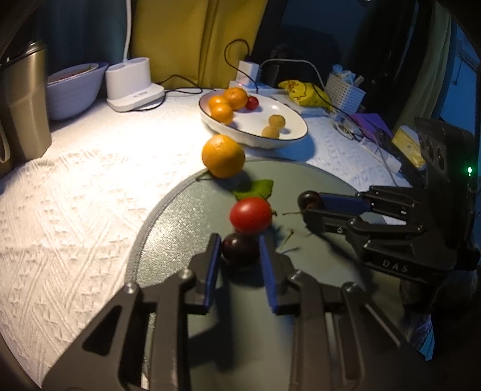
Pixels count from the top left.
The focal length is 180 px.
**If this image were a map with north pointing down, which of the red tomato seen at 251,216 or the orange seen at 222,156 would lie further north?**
The red tomato.

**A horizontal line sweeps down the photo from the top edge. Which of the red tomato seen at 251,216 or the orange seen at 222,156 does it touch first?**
The orange.

